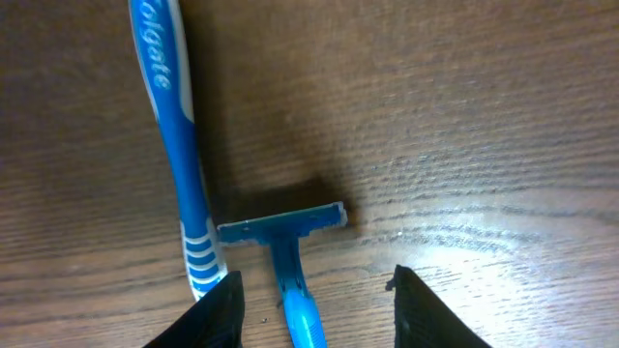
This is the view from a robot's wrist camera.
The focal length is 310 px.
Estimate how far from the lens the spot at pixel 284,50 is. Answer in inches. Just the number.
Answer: 3.8
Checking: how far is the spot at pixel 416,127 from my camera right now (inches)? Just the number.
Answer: 4.0
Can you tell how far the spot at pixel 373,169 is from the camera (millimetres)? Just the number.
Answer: 106
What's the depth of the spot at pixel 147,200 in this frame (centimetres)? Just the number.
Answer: 11.0
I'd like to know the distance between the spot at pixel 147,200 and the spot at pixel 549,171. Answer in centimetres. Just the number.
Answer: 13.9
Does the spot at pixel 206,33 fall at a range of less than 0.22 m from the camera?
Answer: yes
